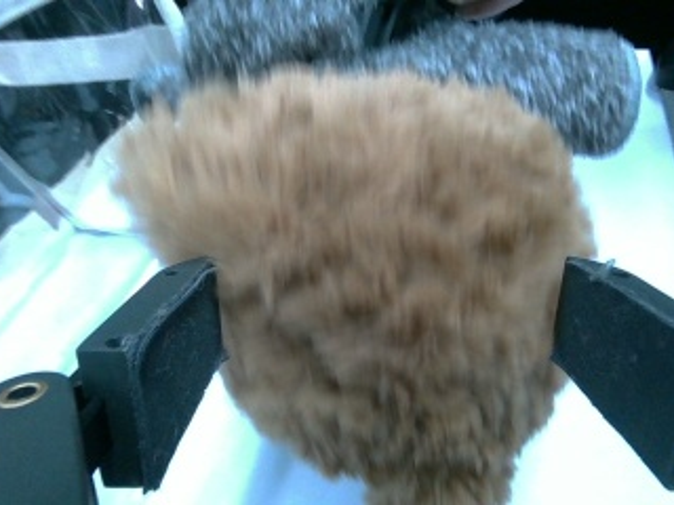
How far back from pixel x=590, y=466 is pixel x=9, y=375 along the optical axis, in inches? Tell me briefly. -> Looks like 4 inches.
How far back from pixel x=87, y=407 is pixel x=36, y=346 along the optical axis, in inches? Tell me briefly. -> Looks like 10 inches.
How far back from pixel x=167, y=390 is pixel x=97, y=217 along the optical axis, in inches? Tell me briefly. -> Looks like 13 inches.
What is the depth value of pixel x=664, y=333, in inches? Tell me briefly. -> About 3 inches.
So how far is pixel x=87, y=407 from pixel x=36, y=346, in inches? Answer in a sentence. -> It comes to 13 inches.
